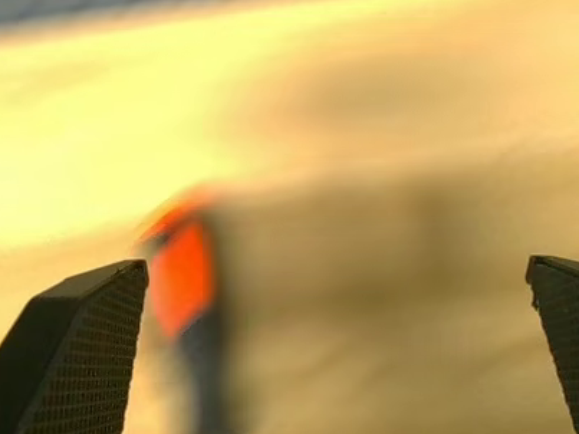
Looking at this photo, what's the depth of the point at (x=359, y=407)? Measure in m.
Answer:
around 0.172m
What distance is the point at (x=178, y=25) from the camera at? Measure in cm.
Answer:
around 24.6cm
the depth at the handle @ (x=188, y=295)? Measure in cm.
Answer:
around 19.1cm
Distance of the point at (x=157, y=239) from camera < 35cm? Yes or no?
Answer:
yes
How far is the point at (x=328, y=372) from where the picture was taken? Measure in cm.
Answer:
around 17.8cm
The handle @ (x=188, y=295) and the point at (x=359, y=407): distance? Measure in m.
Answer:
around 0.066m
